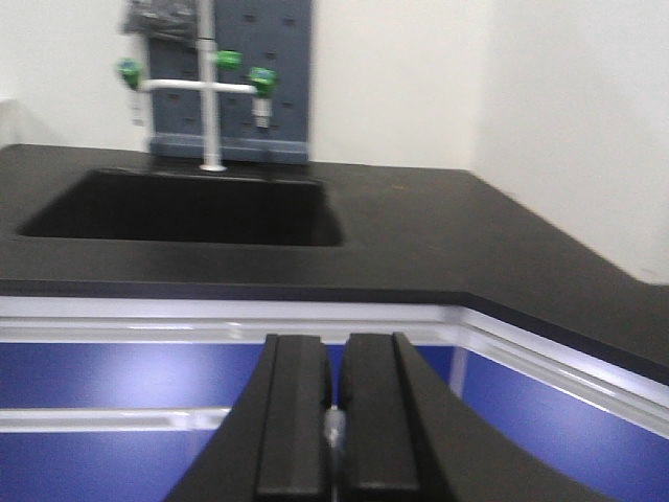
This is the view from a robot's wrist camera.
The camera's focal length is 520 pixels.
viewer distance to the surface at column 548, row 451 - 28.0 in
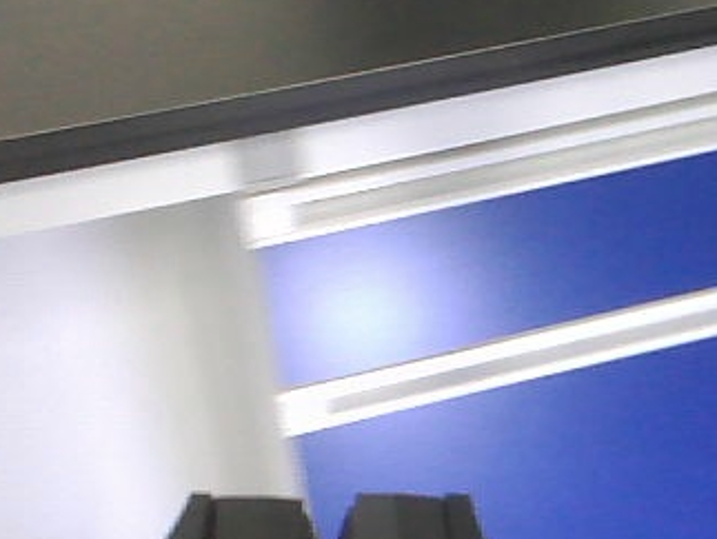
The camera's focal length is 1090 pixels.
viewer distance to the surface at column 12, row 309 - 42.4 in
